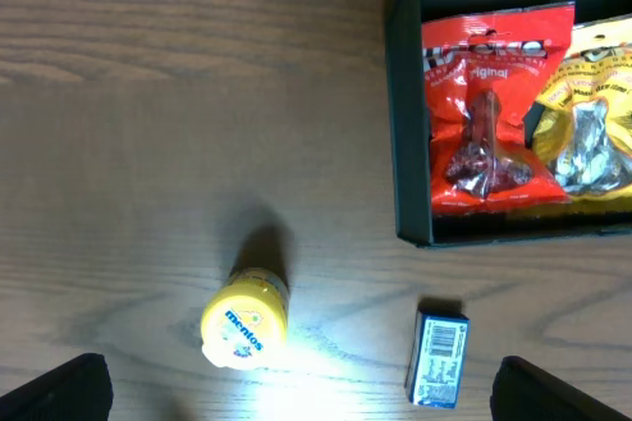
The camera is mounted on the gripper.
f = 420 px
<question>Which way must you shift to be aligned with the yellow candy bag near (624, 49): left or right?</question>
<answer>right</answer>
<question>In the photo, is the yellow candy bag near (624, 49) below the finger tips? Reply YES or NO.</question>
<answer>NO</answer>
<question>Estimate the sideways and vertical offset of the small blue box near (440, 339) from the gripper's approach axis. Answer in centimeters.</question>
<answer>right by 11.7 centimeters / down by 15.6 centimeters</answer>
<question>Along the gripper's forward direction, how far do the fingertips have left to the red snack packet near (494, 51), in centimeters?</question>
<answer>24.8 centimeters</answer>
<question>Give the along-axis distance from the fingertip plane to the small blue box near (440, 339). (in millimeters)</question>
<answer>193 millimeters</answer>
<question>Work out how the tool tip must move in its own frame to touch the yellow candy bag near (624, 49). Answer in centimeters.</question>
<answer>right by 22.9 centimeters / up by 5.9 centimeters / forward by 24.5 centimeters</answer>
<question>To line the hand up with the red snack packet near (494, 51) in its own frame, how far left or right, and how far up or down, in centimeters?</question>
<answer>right by 14.0 centimeters / up by 5.7 centimeters</answer>
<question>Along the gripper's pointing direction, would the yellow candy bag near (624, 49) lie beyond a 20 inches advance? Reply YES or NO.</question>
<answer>NO</answer>
